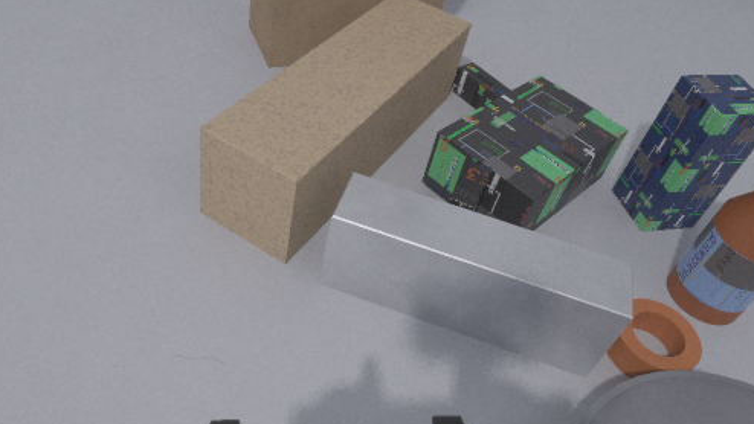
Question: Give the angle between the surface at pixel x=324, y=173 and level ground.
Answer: 90°.

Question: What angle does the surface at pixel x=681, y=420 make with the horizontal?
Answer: 32°.

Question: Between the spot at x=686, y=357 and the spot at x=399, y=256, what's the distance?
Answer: 180 mm.

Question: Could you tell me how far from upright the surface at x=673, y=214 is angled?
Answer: 0°.

